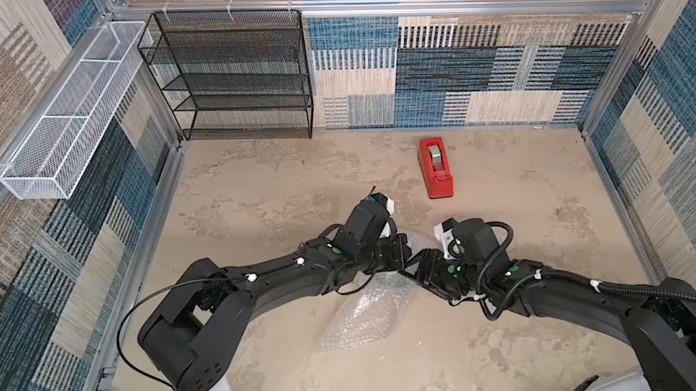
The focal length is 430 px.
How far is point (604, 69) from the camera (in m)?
1.12
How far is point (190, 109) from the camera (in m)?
1.18
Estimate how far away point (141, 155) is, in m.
1.09
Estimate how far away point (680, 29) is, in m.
0.90
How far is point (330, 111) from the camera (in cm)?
122.2
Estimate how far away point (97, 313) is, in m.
0.91
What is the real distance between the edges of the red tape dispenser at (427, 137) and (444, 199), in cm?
16.2
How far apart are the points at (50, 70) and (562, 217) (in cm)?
112.1
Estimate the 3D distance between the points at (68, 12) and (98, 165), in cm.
30.7
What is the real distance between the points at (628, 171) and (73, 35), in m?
1.29
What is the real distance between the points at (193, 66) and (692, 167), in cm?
115.6
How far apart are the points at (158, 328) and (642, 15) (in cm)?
111.7
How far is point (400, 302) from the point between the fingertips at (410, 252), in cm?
10.1
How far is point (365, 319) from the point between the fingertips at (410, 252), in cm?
16.5
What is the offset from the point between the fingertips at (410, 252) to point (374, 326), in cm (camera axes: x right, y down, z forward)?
-7.3, 14.8, -1.3
